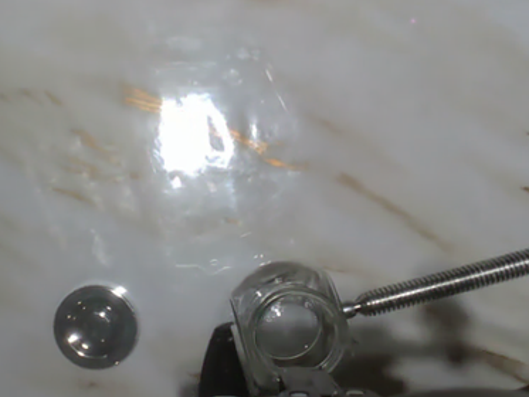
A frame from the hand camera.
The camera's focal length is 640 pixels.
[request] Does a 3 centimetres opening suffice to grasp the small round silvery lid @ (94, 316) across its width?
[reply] nope
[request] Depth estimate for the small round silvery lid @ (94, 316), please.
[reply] about 42 centimetres
